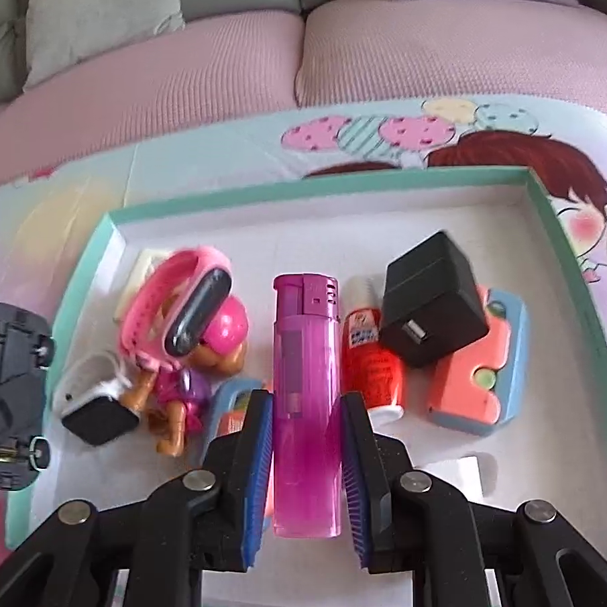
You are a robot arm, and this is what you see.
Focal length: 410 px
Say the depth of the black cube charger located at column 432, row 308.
The camera is 0.161 metres from the black cube charger located at column 432, row 308.
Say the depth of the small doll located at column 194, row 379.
The camera is 0.184 metres from the small doll located at column 194, row 379.
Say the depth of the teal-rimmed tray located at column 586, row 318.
The camera is 0.168 metres from the teal-rimmed tray located at column 586, row 318.
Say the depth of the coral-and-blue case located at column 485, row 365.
The camera is 0.166 metres from the coral-and-blue case located at column 485, row 365.
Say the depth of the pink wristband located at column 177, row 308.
The camera is 0.169 metres from the pink wristband located at column 177, row 308.
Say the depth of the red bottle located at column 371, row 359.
The camera is 0.180 metres from the red bottle located at column 371, row 359.
